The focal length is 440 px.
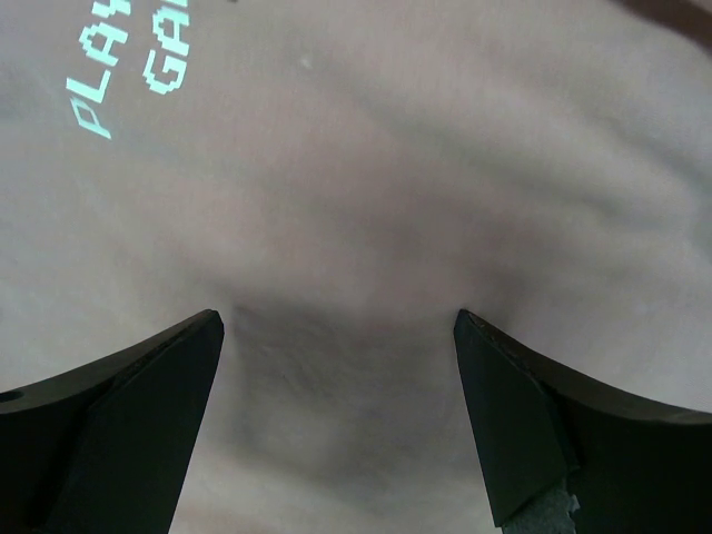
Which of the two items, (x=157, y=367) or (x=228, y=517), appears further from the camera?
(x=228, y=517)

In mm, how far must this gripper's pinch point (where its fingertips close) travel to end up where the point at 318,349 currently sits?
17

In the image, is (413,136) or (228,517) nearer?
(413,136)

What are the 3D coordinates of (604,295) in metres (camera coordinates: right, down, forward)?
(0.080, 0.007, 0.139)

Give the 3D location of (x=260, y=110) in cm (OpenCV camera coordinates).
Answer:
(-3.1, -5.2, 13.9)

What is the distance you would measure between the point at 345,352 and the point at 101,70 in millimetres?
127

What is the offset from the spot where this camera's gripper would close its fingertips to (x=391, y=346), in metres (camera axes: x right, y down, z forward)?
(0.019, 0.009, 0.006)

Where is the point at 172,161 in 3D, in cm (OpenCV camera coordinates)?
(-6.3, -3.8, 14.9)

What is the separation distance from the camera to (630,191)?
129 millimetres

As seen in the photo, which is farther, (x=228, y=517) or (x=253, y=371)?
(x=228, y=517)

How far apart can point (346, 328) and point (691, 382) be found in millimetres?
116

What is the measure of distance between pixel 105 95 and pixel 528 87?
137mm

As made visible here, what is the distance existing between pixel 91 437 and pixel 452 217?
0.111 m

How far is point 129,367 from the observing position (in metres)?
0.092

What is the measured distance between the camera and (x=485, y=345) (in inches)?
4.62

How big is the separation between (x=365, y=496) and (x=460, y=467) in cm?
4.1

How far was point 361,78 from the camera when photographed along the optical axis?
132 millimetres

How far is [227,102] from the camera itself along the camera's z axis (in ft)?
0.460

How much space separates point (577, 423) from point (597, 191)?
87 millimetres

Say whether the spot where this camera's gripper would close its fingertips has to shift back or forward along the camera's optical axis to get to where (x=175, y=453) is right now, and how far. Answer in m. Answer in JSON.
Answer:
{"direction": "back", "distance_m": 0.038}

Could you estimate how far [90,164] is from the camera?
15.3 centimetres

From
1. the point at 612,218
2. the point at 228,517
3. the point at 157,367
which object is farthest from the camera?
the point at 228,517

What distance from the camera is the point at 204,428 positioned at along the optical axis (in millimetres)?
178

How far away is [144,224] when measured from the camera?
0.513 ft

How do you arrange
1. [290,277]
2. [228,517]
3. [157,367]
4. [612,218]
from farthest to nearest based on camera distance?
1. [228,517]
2. [290,277]
3. [612,218]
4. [157,367]

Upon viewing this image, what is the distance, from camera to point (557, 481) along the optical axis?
7.5 cm

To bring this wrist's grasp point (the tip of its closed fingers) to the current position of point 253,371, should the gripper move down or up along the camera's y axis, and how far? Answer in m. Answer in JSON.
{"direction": "down", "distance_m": 0.021}
